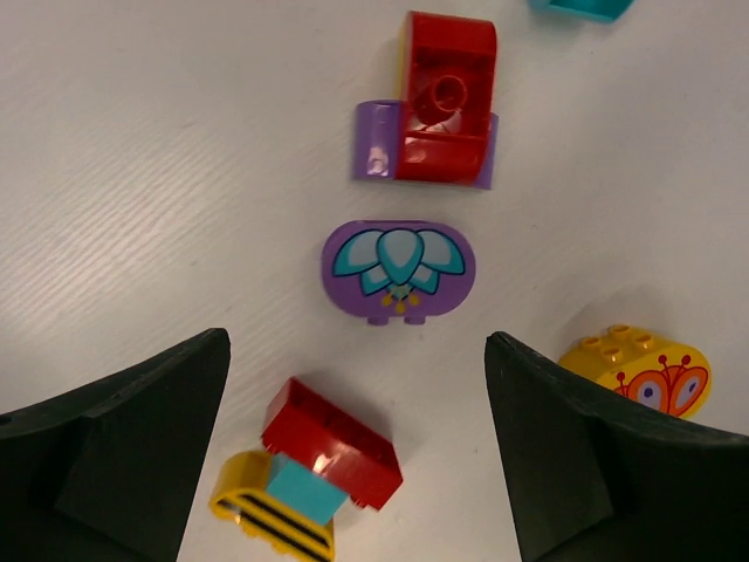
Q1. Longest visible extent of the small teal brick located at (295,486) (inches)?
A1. Probably 1.3 inches.

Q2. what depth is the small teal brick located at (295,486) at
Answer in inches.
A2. That's 7.6 inches.

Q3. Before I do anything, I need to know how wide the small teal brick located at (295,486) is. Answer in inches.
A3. Probably around 0.7 inches.

